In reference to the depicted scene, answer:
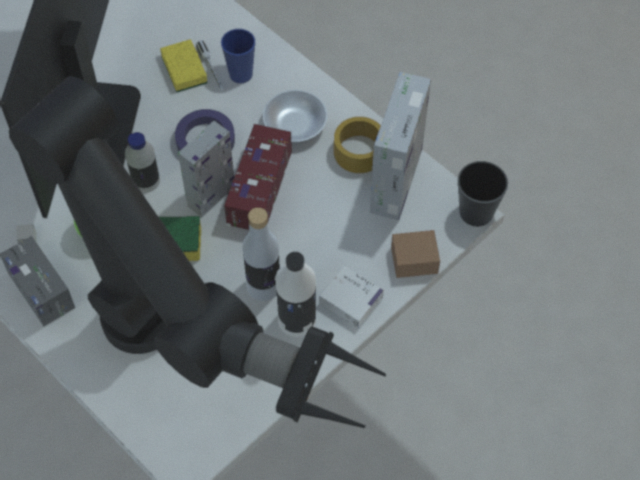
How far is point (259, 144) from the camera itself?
2.163m

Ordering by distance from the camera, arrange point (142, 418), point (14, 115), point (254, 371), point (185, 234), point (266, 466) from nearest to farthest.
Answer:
1. point (254, 371)
2. point (14, 115)
3. point (142, 418)
4. point (185, 234)
5. point (266, 466)

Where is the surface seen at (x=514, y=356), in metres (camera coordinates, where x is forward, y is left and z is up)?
(2.867, -0.469, -0.281)

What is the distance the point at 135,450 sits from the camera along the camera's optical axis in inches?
76.03

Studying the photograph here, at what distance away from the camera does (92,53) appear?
222.0 centimetres

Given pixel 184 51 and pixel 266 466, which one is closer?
pixel 184 51

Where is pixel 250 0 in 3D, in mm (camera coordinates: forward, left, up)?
(3453, 202, 695)

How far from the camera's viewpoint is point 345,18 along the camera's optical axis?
341.8 cm

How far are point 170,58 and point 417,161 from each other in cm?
52.8

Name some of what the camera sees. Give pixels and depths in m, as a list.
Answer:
- cup (239, 54): 2.232 m

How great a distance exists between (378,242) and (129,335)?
1.571 feet

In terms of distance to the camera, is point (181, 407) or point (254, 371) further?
point (181, 407)

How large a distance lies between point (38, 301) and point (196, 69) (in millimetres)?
581

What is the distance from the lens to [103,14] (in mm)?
2268

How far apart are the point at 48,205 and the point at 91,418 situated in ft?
2.898

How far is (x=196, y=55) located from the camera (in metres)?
2.321

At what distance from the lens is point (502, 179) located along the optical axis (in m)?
2.099

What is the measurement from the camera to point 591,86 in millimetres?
3291
